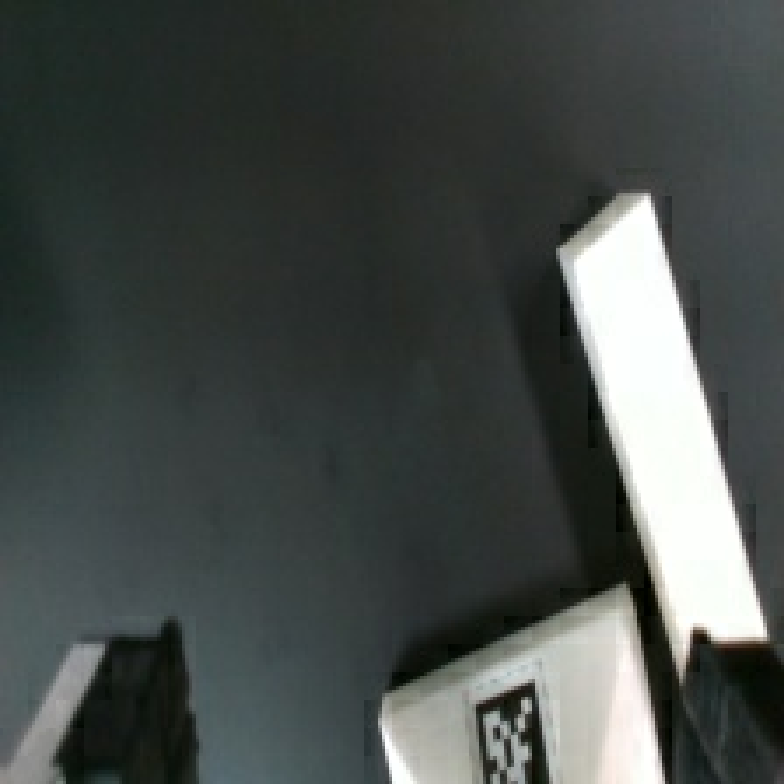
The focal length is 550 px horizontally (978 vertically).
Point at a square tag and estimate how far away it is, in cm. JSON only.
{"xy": [526, 712], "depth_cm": 17.3}
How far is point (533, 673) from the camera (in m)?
0.174
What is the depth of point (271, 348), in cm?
18.7
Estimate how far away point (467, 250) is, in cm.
17.5
